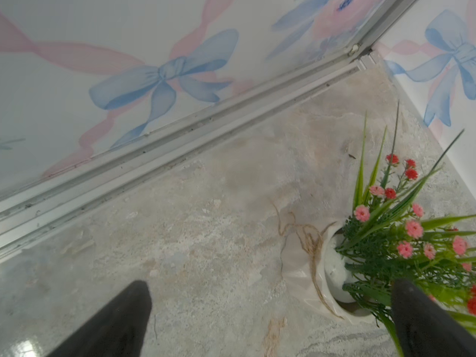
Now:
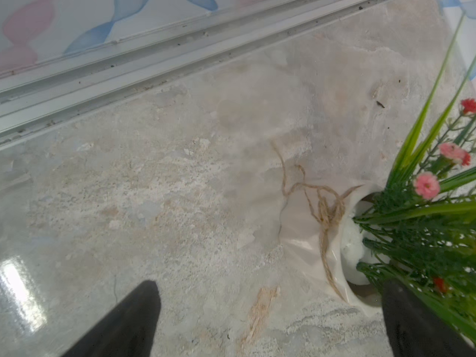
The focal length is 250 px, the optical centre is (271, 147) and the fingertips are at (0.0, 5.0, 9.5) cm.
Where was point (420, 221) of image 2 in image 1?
[370, 239]
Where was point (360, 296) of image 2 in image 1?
[348, 311]
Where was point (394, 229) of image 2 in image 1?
[360, 250]
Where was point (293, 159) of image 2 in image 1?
[286, 208]
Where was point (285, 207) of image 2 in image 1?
[284, 248]
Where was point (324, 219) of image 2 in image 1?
[310, 249]
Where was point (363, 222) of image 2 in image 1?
[341, 250]
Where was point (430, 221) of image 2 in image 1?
[376, 239]
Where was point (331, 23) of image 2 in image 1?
[305, 101]
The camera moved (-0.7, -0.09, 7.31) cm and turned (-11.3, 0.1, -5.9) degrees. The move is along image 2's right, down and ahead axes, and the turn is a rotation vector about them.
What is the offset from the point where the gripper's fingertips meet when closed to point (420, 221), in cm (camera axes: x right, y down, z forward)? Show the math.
Match in image 1: (370, 239)
Lens distortion: small
With the camera's turn undone = (370, 239) rotated by (11.3, -0.1, 5.9) degrees = (357, 195)
Disparity in x = 357 - 420 = -63 px
Pixels from centre = 357 - 271 = 86 px
Depth = (focal length * move right - pixels from centre * move ahead) / disparity = (250 * (-0.7) - 86 * 7.31) / (-63) = (-175 - 628.66) / (-63) = -803.66 / (-63) = 12.8 cm
Right of the camera: about 7.7 cm
Down from the camera: about 3.5 cm
From the fingertips = (right, down, depth) - fingertips = (7.7, 3.5, 12.8) - (0.0, 5.0, 9.5) = (7.7, -1.5, 3.3) cm
Would the fingertips close on that exact spot? no
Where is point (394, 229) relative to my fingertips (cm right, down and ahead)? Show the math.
Match in image 1: (360, 250)
Lens distortion: small
With the camera's turn undone = (360, 250) rotated by (11.3, -0.1, 5.9) degrees = (346, 204)
Disparity in x = 346 - 394 = -48 px
Pixels from centre = 346 - 271 = 75 px
Depth = (focal length * move right - pixels from centre * move ahead) / disparity = (250 * (-0.7) - 75 * 7.31) / (-48) = (-175 - 548.25) / (-48) = -723.25 / (-48) = 15.1 cm
Right of the camera: about 7.4 cm
Down from the camera: about 4.6 cm
From the fingertips = (right, down, depth) - fingertips = (7.4, 4.6, 15.1) - (0.0, 5.0, 9.5) = (7.4, -0.4, 5.6) cm
Would the fingertips close on that exact spot? no
